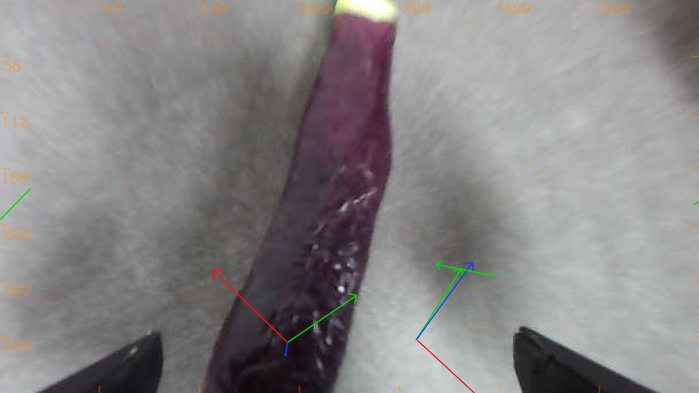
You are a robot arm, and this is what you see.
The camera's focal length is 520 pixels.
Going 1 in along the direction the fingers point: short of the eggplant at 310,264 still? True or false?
true

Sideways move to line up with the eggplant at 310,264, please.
left by 0.4 in

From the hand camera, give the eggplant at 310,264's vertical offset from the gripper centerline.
up by 0.2 in

